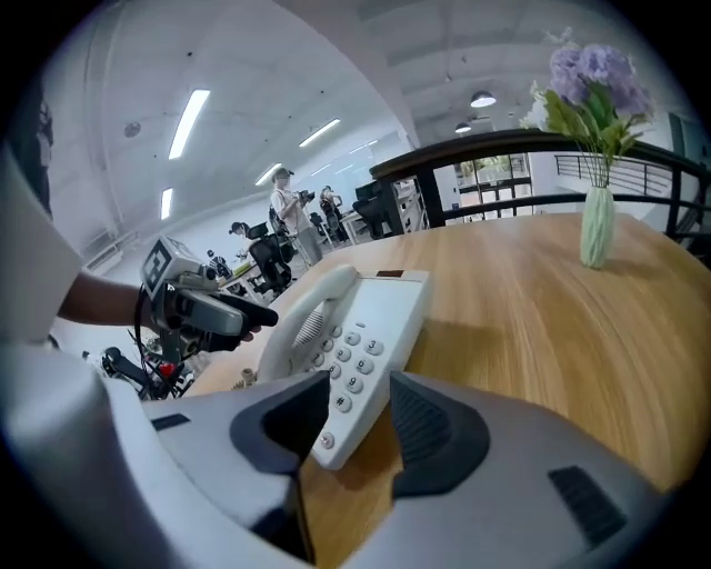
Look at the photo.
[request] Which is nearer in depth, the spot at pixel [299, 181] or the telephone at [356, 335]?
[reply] the telephone at [356, 335]
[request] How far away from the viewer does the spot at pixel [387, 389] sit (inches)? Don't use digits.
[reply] five inches
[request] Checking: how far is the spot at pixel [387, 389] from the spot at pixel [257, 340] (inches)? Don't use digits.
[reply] thirteen inches
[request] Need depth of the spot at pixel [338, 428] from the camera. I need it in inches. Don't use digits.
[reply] four inches
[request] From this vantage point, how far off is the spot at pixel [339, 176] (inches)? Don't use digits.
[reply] one hundred seventy-three inches
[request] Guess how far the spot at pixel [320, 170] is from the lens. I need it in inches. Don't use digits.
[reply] one hundred seventy-three inches
